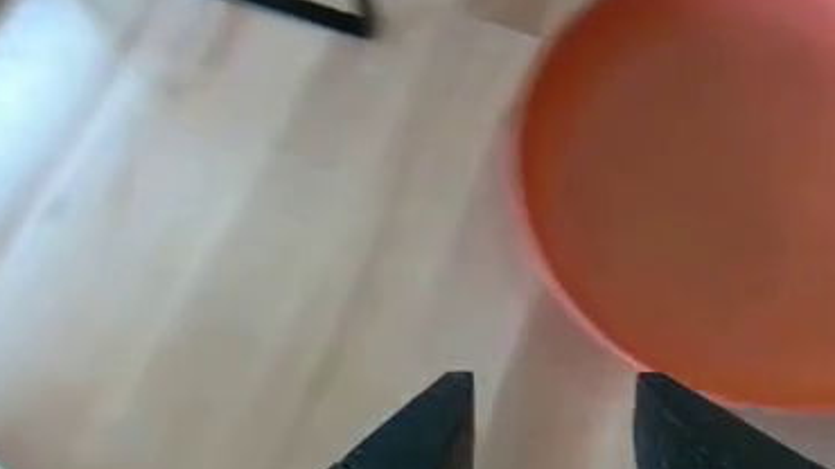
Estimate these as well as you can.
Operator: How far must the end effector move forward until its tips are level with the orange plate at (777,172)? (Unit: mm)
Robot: 206 millimetres more.
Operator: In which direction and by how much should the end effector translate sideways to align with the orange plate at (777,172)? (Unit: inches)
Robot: 4.2 inches right to line up with the orange plate at (777,172).
